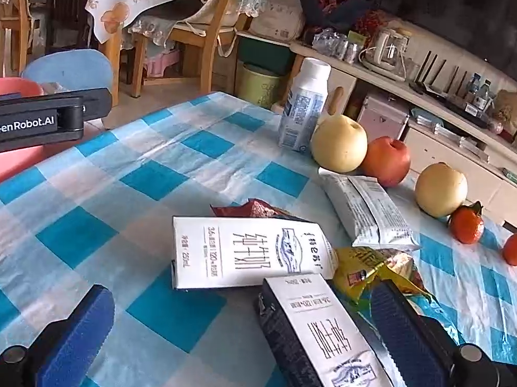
What is the depth of the white bottle relative to the matching white milk carton @ (252, 255), as seen from the camera: closer or farther?
Answer: farther
Determine if the matching white milk carton @ (252, 255) sits right or left of the white-and-navy rectangular milk carton @ (330, 362) in the picture.
Answer: left
In camera terms, the target is the white-and-navy rectangular milk carton @ (330, 362): what left/right, up/down and forward/back move should the yellow crinkled snack wrapper @ (377, 268) make to get there? Answer in cm.
Answer: 5.7cm to the left, 4.5cm down, 6.8cm back
Would a person carrying the matching white milk carton @ (252, 255) over to the white plastic packet have to move it toward the right or the left side of the photo?
Answer: right
